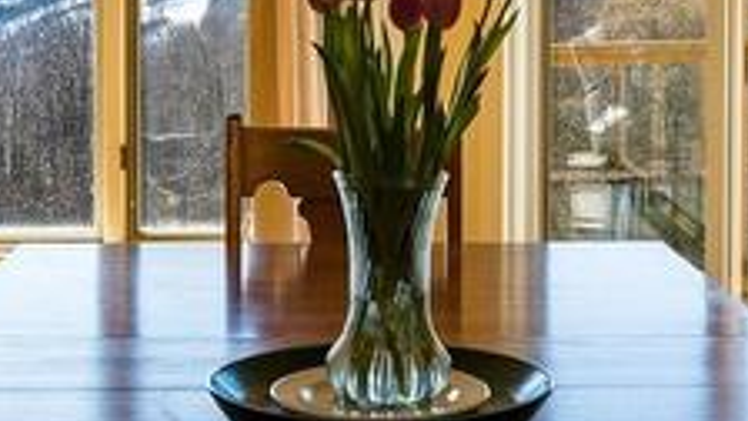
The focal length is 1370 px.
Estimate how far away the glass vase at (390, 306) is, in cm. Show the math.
Edges: (397, 186), (388, 410)
Physical size ≈ 23.0 cm
Apparent size = √((397 - 388)² + (410 - 186)²) = 224 px
Distance from the camera = focal length · physical size / apparent size = 1370 · 23.0 / 224 = 140.7 cm
